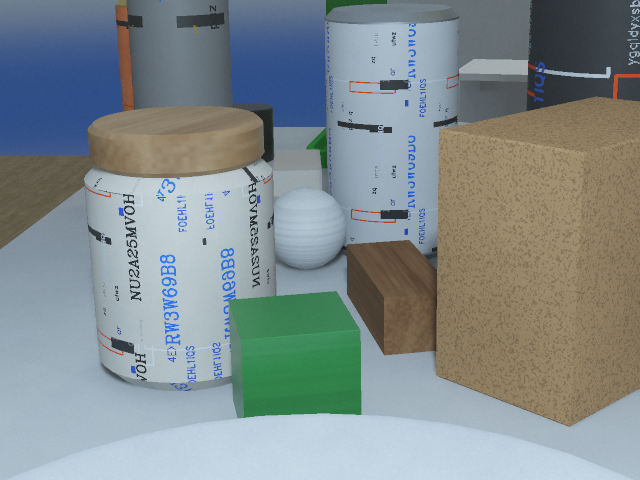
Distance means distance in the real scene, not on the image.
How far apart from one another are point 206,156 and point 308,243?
5.71 inches

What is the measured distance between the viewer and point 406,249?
1.525 ft

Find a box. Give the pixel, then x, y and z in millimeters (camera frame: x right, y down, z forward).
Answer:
(542, 257), at (72, 6, 344)

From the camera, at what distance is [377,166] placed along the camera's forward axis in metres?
0.507

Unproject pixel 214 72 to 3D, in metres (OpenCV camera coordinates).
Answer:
(-0.055, -0.087, 0.549)

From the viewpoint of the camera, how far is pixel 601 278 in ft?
1.131

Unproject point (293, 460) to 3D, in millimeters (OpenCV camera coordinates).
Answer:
(-8, 63, 300)

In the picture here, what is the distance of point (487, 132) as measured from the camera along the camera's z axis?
0.358 meters

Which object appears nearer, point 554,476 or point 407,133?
point 554,476

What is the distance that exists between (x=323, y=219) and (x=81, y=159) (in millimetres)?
4819

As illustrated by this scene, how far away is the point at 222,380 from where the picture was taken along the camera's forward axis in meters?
0.383

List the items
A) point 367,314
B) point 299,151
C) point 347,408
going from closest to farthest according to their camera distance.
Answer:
point 347,408
point 367,314
point 299,151

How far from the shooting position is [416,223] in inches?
20.31

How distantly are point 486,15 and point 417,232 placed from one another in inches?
173.45

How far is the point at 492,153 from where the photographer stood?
13.79 inches

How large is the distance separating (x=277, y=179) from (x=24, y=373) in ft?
0.921

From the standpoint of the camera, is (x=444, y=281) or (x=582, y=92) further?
(x=582, y=92)

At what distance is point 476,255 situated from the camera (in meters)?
0.365
